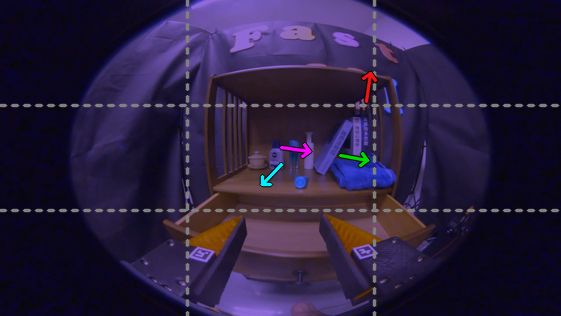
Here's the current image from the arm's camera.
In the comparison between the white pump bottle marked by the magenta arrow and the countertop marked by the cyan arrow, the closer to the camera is the countertop.
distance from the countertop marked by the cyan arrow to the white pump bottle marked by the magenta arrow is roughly 30 centimeters
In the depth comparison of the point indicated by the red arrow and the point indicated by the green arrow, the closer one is the point indicated by the red arrow.
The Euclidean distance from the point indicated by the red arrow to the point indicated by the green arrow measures 33 centimeters.
